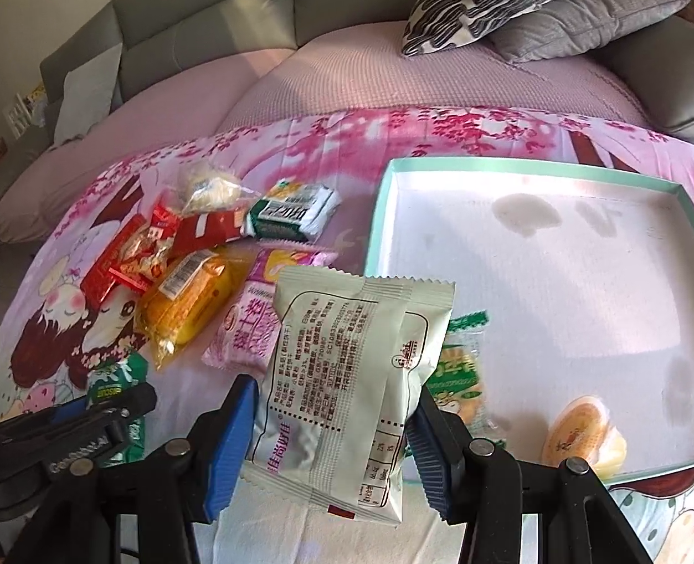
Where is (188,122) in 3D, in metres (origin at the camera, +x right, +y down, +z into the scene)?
(-0.314, -0.327, 0.581)

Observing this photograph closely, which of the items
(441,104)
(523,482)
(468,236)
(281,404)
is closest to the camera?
(523,482)

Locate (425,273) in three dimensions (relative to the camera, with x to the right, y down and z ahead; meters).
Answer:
(0.054, -0.006, 0.229)

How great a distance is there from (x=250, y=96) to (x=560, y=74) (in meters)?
0.526

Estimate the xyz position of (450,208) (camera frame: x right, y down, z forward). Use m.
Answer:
(0.083, -0.059, 0.260)

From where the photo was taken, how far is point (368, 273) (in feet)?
0.676

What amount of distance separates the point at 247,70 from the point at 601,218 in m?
0.830

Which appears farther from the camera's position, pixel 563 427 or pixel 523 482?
pixel 563 427

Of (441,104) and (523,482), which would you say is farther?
(441,104)

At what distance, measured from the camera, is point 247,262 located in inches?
9.53

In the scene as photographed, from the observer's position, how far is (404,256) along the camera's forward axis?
0.242 metres

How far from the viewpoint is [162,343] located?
0.215 metres

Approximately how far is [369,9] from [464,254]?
2.787 ft

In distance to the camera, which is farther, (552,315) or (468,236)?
(468,236)

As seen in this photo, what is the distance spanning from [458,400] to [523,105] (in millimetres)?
382

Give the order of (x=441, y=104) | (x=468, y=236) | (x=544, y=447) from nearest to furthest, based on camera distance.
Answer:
(x=544, y=447) → (x=468, y=236) → (x=441, y=104)

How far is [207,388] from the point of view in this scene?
8.49 inches

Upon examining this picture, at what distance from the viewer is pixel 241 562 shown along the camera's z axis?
13.9 cm

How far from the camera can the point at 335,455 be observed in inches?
3.72

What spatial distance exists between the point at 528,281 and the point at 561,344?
5.0cm

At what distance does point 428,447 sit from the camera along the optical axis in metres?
0.082

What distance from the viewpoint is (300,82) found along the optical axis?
1.598 feet

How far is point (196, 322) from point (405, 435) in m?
0.191
